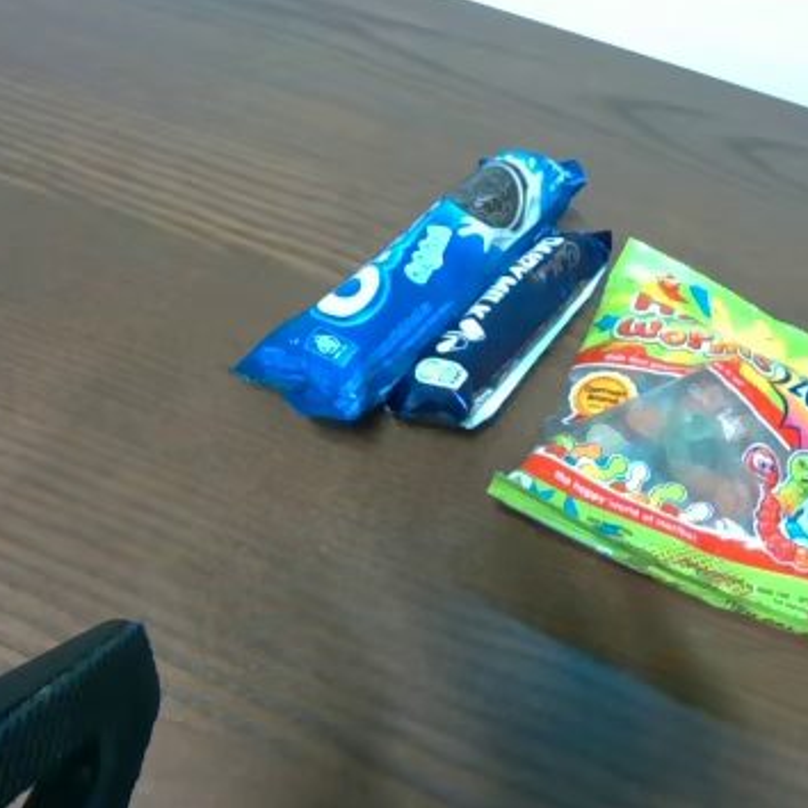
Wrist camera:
What depth would a depth sensor at the camera report for the blue cookie packet near (338,352)? Say it as you would aloud.
Ten inches

Exceeds 1 inch in width: the blue cookie packet near (338,352)? Yes or no?
Yes

Range to the navy slim bar wrapper near (455,389)? Say it as you would aloud.
Ten inches

